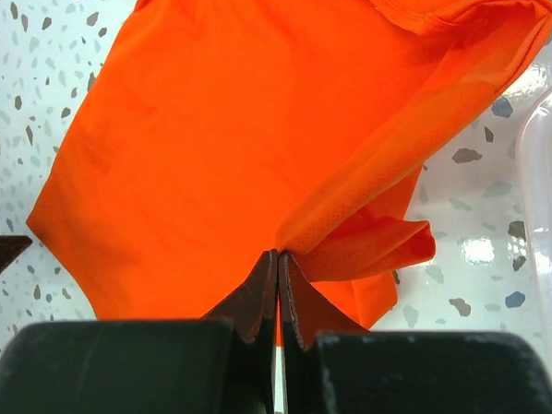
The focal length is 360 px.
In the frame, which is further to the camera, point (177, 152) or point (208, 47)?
point (177, 152)

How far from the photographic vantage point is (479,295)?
29.9 centimetres

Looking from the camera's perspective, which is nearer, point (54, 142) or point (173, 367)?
point (173, 367)

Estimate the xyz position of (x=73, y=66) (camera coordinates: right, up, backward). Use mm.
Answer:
(-244, 169, -441)

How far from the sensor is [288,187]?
1.145ft

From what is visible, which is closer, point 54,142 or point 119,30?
point 119,30

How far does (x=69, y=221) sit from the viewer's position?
1.564 ft

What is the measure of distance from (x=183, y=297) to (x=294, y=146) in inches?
8.67

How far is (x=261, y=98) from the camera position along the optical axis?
0.347 meters

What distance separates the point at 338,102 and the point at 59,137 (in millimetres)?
365

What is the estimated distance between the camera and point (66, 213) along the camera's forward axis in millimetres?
477

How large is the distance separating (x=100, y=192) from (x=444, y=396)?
0.480m

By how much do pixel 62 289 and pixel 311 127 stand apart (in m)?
0.429

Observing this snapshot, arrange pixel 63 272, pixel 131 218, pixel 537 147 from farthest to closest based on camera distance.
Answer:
pixel 63 272
pixel 131 218
pixel 537 147

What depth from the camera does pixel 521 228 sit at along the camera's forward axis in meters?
0.279

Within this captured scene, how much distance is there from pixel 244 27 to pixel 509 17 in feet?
0.710

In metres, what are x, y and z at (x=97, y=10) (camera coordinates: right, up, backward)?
(-0.201, 0.221, -0.413)

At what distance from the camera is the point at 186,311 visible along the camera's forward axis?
0.425 metres

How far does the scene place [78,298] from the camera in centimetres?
50.5

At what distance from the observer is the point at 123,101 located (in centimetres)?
41.5

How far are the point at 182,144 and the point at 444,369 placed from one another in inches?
15.15

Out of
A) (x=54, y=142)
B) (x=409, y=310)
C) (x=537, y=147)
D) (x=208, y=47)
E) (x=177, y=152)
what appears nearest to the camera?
(x=537, y=147)

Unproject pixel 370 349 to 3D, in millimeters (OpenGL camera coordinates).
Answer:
(8, -13, -32)
